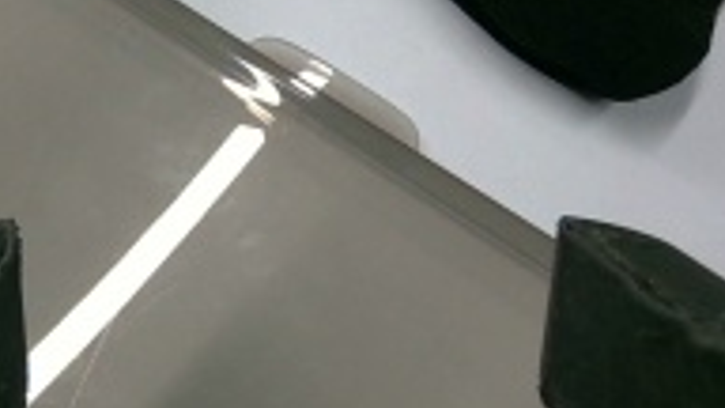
**What's the range from the camera to point (511, 156) (mm)?**
Roughly 187 mm.

**what is distance of point (281, 171) to the camera
Answer in mm.**
Roughly 170 mm.

**In terms of depth, which comes first from the camera: point (390, 202) or point (100, 311)?**
Point (100, 311).

